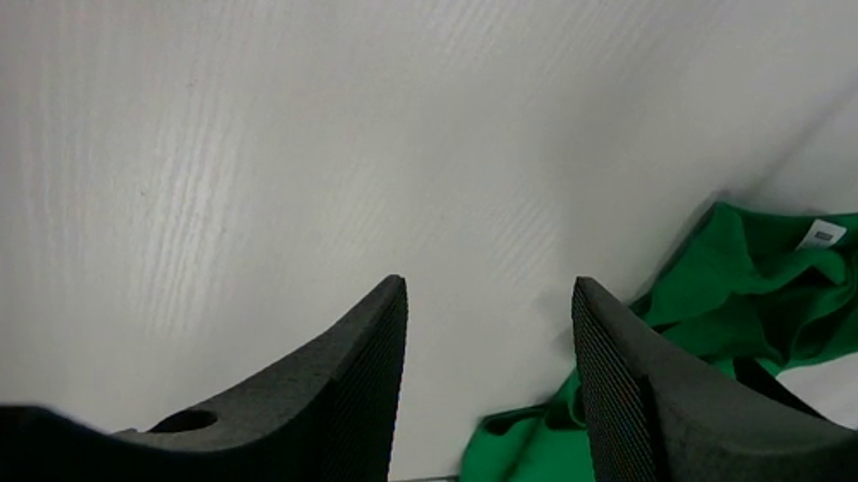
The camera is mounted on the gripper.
so is the green cloth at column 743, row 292 left of the tool tip or what
a) Yes
b) No
-> b)
I need the approach-axis distance from the fingertips to the green cloth.
a) 6.4 cm
b) 10.4 cm
-> b)
